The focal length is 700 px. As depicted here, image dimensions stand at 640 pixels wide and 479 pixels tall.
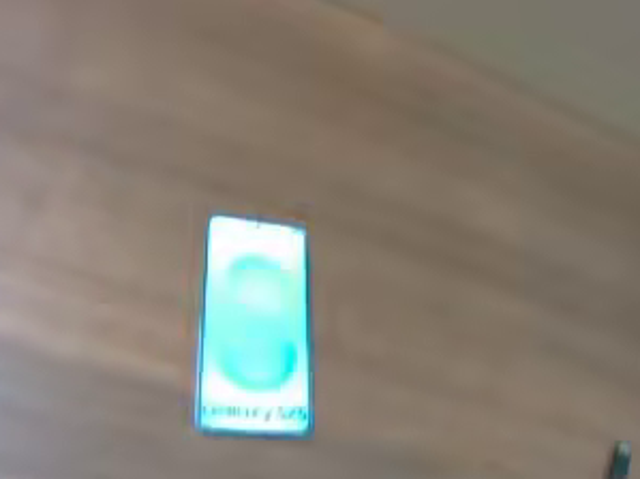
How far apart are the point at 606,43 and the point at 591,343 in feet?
0.890

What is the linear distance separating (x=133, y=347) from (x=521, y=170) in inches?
14.84

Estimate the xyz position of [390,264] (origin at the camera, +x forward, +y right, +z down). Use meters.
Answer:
(0.513, 0.053, 0.019)

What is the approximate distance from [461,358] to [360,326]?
0.080 meters

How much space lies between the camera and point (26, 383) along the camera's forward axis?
38.6 cm

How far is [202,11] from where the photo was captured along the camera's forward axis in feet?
1.887

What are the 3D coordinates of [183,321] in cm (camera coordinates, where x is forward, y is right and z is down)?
(43.5, -8.3, 5.1)

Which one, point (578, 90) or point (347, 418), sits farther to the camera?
point (578, 90)

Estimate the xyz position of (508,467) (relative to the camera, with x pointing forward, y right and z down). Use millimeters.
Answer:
(460, 130, 157)

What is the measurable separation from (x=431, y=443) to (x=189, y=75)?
1.052ft

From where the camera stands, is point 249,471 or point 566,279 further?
point 566,279

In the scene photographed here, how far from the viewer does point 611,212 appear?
2.084 feet

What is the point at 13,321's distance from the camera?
15.80 inches

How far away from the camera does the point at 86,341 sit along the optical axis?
0.409 m

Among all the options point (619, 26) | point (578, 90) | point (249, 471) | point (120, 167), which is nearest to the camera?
point (249, 471)

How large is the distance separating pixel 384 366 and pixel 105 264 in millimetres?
190

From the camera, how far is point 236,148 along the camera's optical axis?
0.518 m

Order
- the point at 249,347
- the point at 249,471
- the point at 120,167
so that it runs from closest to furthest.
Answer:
1. the point at 249,471
2. the point at 249,347
3. the point at 120,167

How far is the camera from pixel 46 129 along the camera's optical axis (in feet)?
1.547

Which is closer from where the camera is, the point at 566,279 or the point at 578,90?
the point at 566,279

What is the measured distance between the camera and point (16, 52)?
19.45 inches

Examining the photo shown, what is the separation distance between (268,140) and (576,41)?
30.0 centimetres

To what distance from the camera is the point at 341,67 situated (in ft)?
1.973
